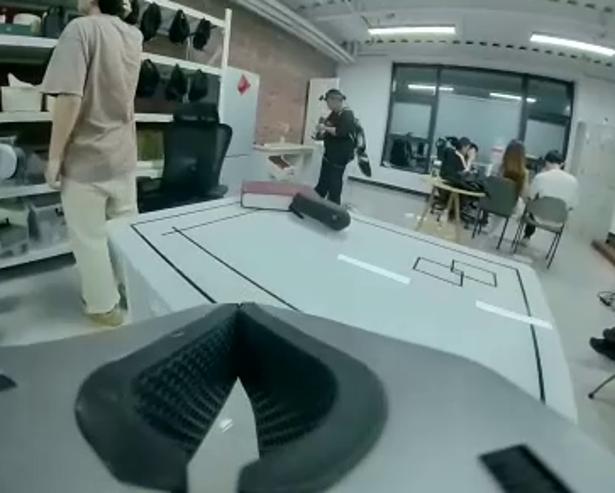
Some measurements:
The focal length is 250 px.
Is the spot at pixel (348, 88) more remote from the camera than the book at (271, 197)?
yes
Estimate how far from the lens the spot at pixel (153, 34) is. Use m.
Approximately 1.052 m.
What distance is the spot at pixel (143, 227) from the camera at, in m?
Looks like 0.463 m.
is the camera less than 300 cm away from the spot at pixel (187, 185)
yes
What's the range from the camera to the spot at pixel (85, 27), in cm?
The spot at pixel (85, 27) sits about 42.0 cm away.
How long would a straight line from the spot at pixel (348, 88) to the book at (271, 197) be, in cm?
Approximately 523.3 cm.
